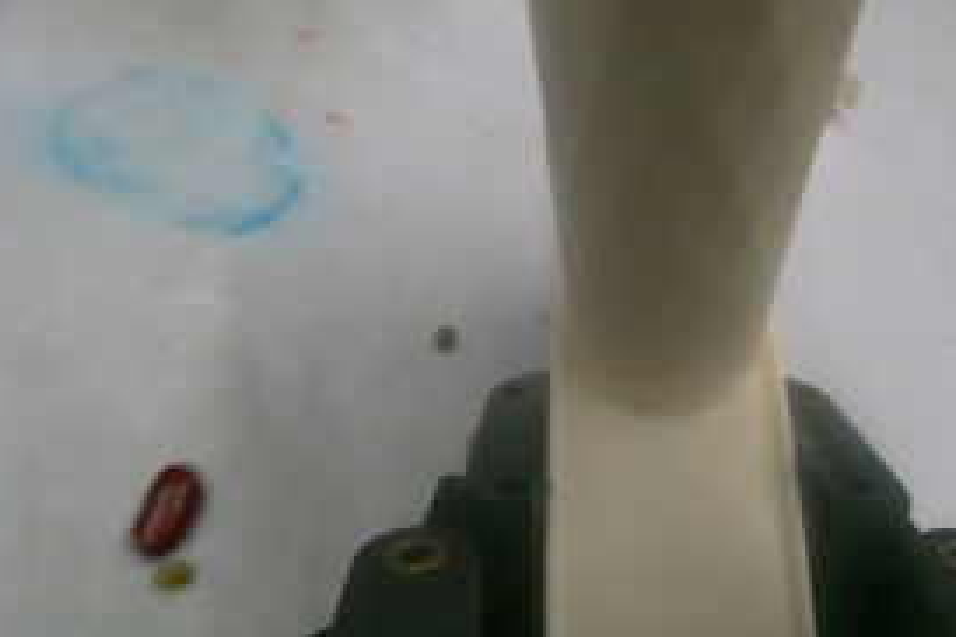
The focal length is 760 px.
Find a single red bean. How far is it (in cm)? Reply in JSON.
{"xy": [169, 509], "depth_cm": 12.5}
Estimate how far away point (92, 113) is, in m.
0.160
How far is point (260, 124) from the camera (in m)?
0.177
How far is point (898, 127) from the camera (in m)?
0.311
